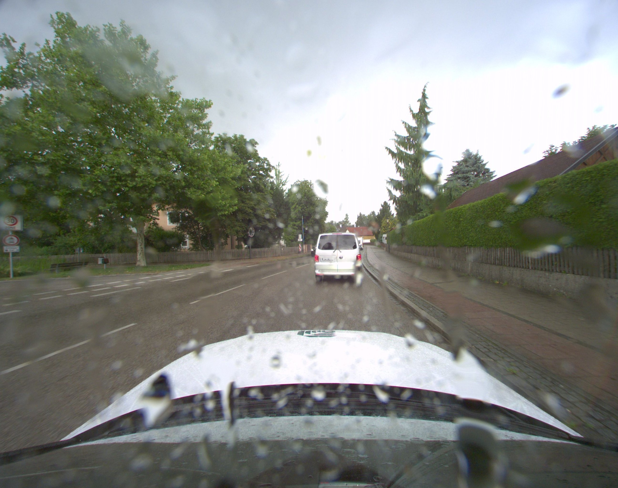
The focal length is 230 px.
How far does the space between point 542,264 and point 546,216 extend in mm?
1177

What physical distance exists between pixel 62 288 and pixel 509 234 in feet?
50.7

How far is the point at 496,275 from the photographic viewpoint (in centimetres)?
706

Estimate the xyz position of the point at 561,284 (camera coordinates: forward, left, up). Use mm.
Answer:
(5067, -5442, -916)

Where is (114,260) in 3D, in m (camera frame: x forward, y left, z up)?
(20.75, 17.86, -1.54)

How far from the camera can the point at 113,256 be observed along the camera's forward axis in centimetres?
2074

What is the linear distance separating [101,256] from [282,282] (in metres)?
21.1

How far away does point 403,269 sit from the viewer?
11.2m

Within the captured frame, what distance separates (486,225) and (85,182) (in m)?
16.6

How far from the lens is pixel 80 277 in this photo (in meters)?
12.2

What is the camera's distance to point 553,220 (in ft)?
16.8

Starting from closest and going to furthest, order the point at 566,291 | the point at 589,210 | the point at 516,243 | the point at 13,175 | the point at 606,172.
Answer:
the point at 606,172
the point at 589,210
the point at 566,291
the point at 516,243
the point at 13,175

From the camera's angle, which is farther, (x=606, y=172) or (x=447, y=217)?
(x=447, y=217)

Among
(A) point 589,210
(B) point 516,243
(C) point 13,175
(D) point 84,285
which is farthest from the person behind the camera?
(C) point 13,175

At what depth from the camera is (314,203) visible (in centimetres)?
4323

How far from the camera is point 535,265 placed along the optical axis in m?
5.80

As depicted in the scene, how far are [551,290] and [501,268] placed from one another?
5.24 feet

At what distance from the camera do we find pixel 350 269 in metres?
8.53

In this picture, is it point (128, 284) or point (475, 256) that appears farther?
point (128, 284)

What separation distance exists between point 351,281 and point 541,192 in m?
5.76

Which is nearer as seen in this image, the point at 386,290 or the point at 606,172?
the point at 606,172

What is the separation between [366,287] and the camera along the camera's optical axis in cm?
806

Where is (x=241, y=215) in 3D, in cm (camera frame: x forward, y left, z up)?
(2001, 624, 230)
